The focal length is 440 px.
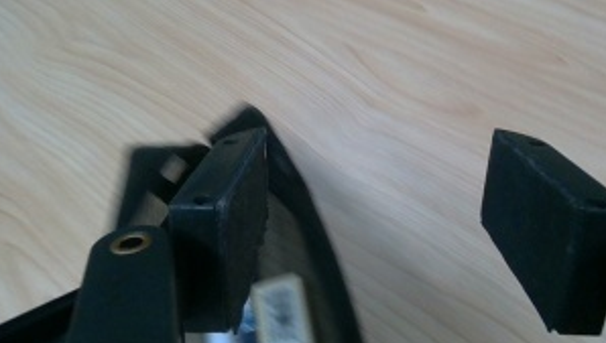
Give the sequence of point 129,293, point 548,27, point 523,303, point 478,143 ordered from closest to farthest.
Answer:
point 129,293 → point 523,303 → point 478,143 → point 548,27

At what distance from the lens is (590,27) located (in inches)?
10.41

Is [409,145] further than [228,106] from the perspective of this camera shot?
No

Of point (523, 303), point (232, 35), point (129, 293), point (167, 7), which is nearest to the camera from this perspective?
point (129, 293)

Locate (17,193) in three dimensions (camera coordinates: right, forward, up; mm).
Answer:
(-173, 280, -13)

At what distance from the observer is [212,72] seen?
0.994 ft

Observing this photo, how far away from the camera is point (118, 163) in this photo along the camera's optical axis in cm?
27.8

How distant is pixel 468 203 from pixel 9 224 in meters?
0.260

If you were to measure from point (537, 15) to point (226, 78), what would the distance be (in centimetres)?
21.2

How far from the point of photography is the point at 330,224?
0.760ft

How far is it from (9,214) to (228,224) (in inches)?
10.07

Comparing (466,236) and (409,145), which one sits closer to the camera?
(466,236)

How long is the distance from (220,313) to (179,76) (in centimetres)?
25.6

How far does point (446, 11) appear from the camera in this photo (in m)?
0.293

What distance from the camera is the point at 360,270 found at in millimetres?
217

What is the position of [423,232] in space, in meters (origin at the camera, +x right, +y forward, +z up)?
(0.061, 0.220, -0.030)

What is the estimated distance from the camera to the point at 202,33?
325 millimetres

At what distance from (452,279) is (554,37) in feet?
0.568

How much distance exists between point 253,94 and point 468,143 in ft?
0.449

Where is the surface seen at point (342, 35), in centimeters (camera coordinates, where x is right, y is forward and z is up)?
(2.8, 29.9, 9.4)

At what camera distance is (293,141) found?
262mm

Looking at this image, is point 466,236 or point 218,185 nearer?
point 218,185

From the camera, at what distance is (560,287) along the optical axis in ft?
0.242
